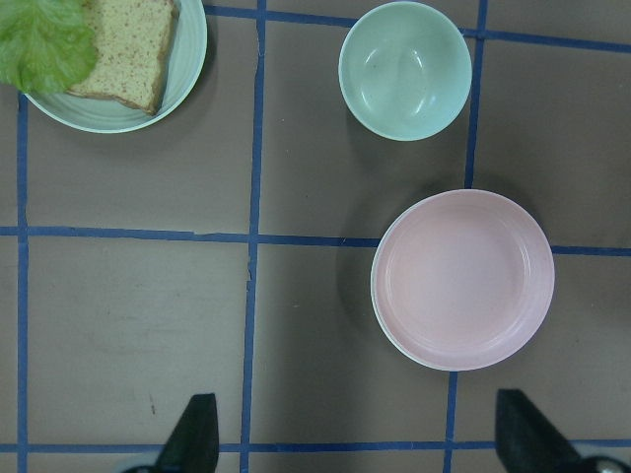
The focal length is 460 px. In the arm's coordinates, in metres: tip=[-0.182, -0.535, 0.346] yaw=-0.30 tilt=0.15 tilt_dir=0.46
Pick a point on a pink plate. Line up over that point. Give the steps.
Pink plate: at (463, 275)
Spot straight below the gripper: (298, 286)
Offset right in the picture: about 0.192 m
Offset up in the picture: about 0.007 m
Picture right, in the arm's axes = (cos(yaw), sin(yaw)) = (cos(-0.30), sin(-0.30)) = (0.955, -0.296)
Picture up, in the arm's axes = (-sin(yaw), cos(yaw)) = (0.296, 0.955)
Move = offset right * picture right + offset up * picture up = 0.192 * (0.955, -0.296) + 0.007 * (0.296, 0.955) = (0.185, -0.050) m
Target = tip + move = (-0.182, -0.535) + (0.185, -0.050) = (0.003, -0.585) m
Length of the move = sqrt(0.185^2 + (-0.050)^2) = 0.192 m
Lined up to begin with (within 0.02 m)? 0.192 >= 0.02, so no
